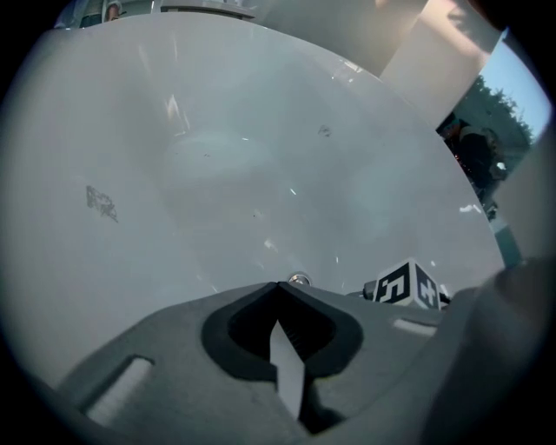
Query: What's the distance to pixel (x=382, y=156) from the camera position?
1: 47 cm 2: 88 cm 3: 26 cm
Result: 3
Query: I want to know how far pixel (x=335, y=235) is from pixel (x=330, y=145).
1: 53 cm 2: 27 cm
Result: 2
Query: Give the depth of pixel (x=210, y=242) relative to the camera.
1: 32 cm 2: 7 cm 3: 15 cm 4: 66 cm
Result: 1
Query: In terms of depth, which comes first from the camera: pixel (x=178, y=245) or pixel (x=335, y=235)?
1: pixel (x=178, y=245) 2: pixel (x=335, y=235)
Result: 1
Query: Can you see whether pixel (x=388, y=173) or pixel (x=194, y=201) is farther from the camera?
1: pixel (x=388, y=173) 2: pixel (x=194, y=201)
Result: 2
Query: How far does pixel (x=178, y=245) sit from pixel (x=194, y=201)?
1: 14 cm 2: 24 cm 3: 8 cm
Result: 1
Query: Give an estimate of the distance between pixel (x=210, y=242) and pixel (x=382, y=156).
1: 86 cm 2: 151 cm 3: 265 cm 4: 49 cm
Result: 4
